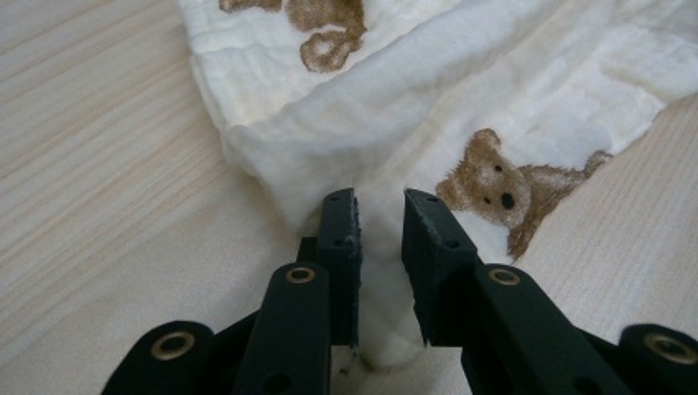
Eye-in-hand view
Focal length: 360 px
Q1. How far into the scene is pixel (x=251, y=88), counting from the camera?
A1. ~4.6 inches

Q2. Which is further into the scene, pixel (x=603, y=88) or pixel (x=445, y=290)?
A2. pixel (x=603, y=88)

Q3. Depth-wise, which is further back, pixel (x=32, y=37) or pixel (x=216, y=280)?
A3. pixel (x=32, y=37)

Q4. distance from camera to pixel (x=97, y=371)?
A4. ~3.8 inches

